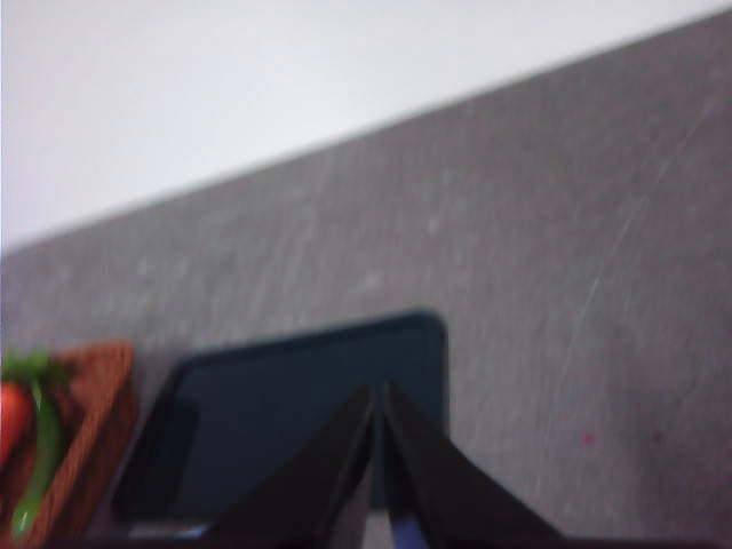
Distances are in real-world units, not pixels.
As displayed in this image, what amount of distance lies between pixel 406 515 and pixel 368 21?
0.671 meters

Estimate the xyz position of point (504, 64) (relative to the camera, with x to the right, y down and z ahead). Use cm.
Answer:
(16.8, -27.1, 67.6)

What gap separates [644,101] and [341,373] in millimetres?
420

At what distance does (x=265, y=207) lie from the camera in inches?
27.25

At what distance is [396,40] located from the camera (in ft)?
2.182

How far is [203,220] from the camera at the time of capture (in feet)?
2.414

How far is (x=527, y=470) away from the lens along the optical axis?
312mm

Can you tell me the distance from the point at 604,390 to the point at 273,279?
0.349 m

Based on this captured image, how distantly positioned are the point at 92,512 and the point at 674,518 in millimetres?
406

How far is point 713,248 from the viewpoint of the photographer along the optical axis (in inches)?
14.82

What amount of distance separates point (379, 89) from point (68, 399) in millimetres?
522

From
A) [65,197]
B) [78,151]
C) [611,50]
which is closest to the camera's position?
[611,50]

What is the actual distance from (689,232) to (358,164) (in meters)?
0.403

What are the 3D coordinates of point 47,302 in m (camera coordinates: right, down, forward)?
(-0.460, 0.041, 0.729)

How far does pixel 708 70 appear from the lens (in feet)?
1.756

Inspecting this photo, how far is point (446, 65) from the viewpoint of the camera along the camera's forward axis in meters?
0.682

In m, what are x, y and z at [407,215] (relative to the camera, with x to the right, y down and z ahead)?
(0.034, -0.062, 0.552)

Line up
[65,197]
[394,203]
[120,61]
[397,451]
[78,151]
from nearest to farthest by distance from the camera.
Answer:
[397,451] < [394,203] < [120,61] < [78,151] < [65,197]

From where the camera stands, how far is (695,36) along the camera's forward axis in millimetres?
594

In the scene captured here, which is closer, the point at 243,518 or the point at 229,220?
the point at 243,518

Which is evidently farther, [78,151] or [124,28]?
[78,151]

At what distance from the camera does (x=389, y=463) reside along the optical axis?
100mm

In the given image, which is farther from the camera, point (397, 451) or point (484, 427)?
point (484, 427)
